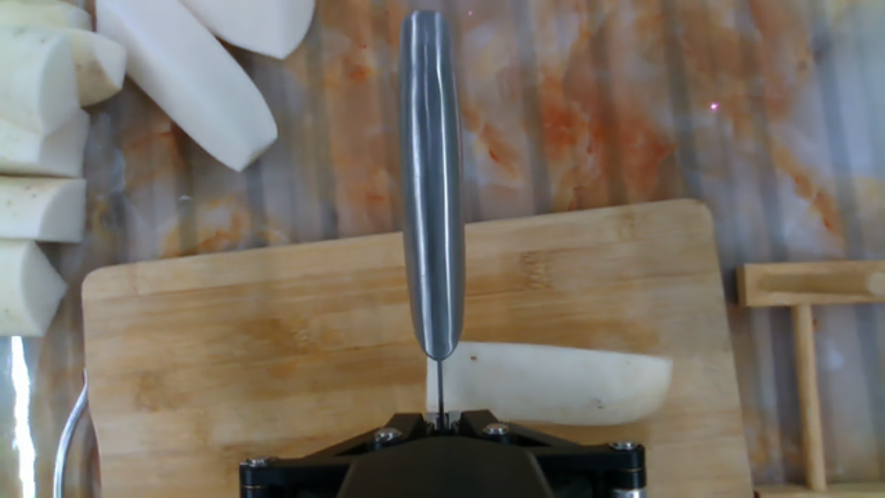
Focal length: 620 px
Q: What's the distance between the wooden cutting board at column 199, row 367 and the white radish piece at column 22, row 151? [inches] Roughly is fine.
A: about 6 inches
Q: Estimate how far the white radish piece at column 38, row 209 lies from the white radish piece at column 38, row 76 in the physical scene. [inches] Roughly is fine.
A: about 3 inches
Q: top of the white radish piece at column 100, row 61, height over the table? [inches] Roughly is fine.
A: about 2 inches
